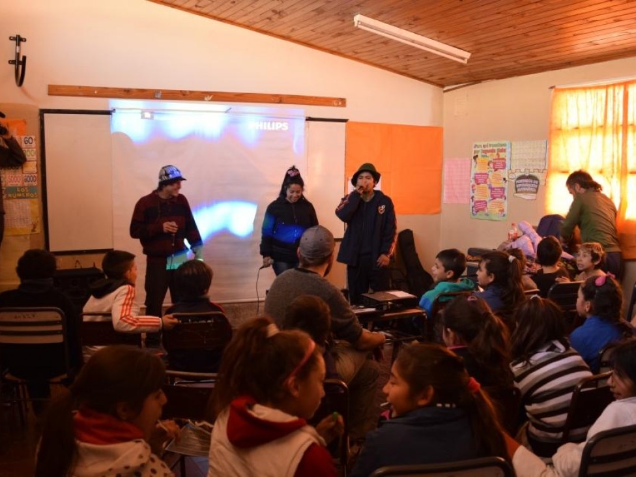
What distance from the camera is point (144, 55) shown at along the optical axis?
6035 millimetres

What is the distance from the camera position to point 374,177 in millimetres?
5451

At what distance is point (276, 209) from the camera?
5748mm

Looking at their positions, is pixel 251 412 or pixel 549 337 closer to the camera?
pixel 251 412

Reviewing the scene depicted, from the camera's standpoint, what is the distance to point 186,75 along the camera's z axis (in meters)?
6.22

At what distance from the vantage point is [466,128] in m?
7.17

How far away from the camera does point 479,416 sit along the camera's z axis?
1.58 m

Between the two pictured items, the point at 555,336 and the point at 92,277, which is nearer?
the point at 555,336

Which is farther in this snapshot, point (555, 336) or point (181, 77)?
point (181, 77)

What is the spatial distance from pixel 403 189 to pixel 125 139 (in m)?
3.22

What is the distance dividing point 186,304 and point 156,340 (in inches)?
87.3

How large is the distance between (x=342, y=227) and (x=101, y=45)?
3.12 meters

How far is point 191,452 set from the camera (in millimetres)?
2235

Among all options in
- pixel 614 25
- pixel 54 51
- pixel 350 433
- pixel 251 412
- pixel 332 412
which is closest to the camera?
pixel 251 412

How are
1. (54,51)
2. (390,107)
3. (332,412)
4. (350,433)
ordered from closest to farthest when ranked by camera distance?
1. (332,412)
2. (350,433)
3. (54,51)
4. (390,107)

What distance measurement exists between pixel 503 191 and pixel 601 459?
17.1 feet

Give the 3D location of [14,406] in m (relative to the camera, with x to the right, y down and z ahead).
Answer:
(-1.88, 1.04, 3.82)

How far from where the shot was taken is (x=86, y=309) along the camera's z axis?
3.26 metres

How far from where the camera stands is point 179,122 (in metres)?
6.23

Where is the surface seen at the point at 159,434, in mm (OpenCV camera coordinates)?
(-454, 563, 1776)

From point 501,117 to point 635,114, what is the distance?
1587 millimetres

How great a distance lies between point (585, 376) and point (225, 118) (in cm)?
490

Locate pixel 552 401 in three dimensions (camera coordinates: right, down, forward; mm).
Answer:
(865, 602, 2260)
